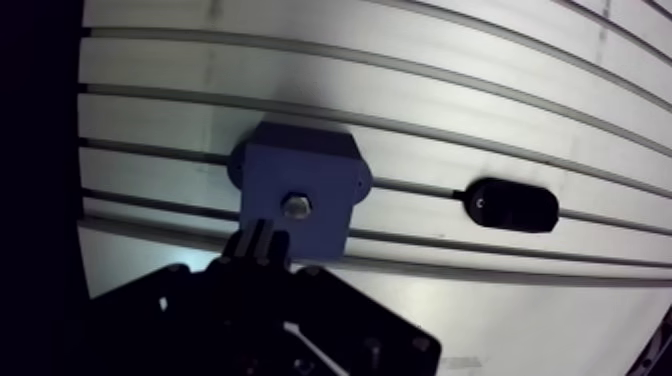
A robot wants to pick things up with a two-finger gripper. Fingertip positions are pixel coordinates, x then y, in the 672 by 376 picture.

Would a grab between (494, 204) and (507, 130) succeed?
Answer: No

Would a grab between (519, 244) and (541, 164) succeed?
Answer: Yes

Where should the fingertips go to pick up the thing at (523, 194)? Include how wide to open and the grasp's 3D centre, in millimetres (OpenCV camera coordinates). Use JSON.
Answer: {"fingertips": [[505, 234], [521, 175]], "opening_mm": 60, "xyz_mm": [168, 7, 328]}

